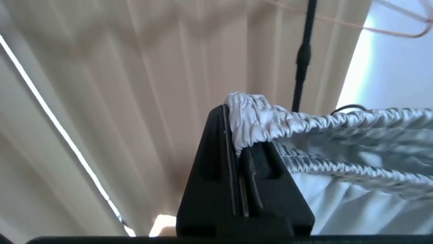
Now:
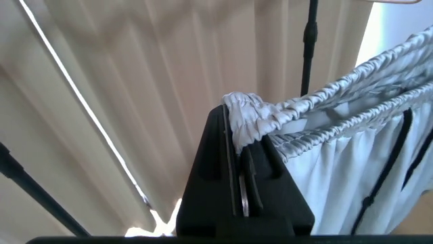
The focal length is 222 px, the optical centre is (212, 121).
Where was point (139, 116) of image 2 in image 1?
[116, 130]
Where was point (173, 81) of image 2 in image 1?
[156, 94]
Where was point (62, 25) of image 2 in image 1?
[27, 30]
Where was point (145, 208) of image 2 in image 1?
[119, 227]
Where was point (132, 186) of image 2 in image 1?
[104, 203]
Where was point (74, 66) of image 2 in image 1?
[40, 77]
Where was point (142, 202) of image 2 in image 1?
[116, 221]
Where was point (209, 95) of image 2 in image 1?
[194, 110]
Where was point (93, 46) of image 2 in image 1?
[66, 54]
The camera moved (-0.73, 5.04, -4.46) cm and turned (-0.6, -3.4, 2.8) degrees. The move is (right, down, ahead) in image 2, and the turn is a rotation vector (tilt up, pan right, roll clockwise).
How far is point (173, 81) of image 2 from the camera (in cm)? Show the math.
Match in image 1: (156, 94)
Lens distortion: small
Corrected for the turn = (156, 94) rotated by (0.6, 3.4, -2.8) degrees = (168, 94)
Parallax in y = 94 − 81 = 13 px
Pixels from centre = 94 − 121 = -27 px
Depth = (focal length × move down − pixels from centre × move ahead) ÷ parallax = (222 × 5.04 − (-27) × (-4.46)) ÷ 13 = (1118.88 − 120.42) ÷ 13 = 998.46 ÷ 13 = 76.8 cm
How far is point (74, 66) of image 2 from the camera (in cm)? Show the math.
Match in image 1: (40, 77)
Lens distortion: small
Corrected for the turn = (40, 77) rotated by (0.6, 3.4, -2.8) degrees = (58, 84)
Parallax in y = 84 − 66 = 18 px
Pixels from centre = 84 − 121 = -37 px
Depth = (focal length × move down − pixels from centre × move ahead) ÷ parallax = (222 × 5.04 − (-37) × (-4.46)) ÷ 18 = (1118.88 − 165.02) ÷ 18 = 953.86 ÷ 18 = 53.0 cm
